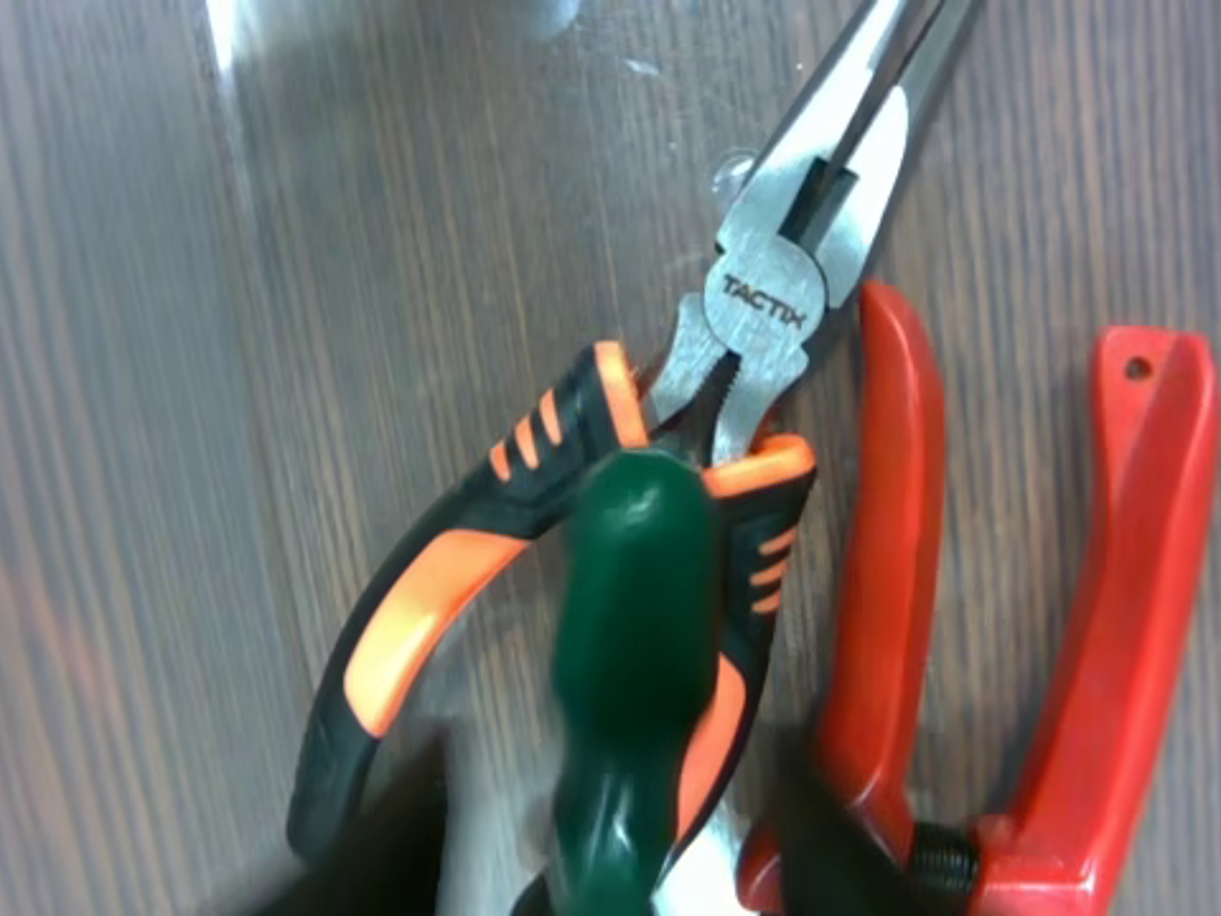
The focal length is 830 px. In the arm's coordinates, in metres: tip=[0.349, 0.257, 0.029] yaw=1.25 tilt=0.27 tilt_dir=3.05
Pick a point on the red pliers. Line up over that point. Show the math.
Red pliers: at (1034, 863)
Where the gripper would land: (610, 749)
Gap right in the image ≈ 0.061 m
Gap up in the image ≈ -0.028 m
Image right, in the arm's axes = (cos(yaw), sin(yaw)) = (cos(1.25), sin(1.25)) = (0.315, 0.949)
Image up, in the arm's axes = (-sin(yaw), cos(yaw)) = (-0.949, 0.315)
Move = gap right × image right + gap up × image up = 0.061 × (0.315, 0.949) + (-0.028) × (-0.949, 0.315) = (0.046, 0.049) m
Target = tip + move = (0.349, 0.257) + (0.046, 0.049) = (0.395, 0.306) m
Length of the move = √(0.046² + 0.049²) = 0.067 m
Lined up already (within 0.02 m)? 0.067 ≥ 0.02, so no
